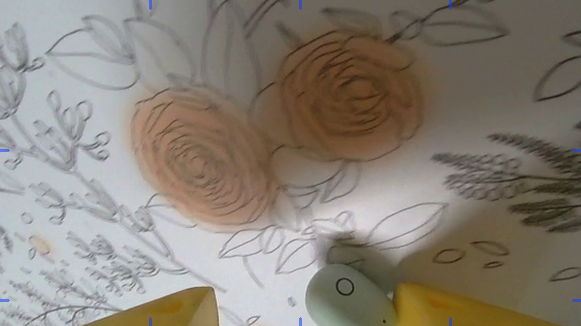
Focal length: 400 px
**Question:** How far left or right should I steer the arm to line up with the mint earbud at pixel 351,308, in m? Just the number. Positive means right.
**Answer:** +0.010

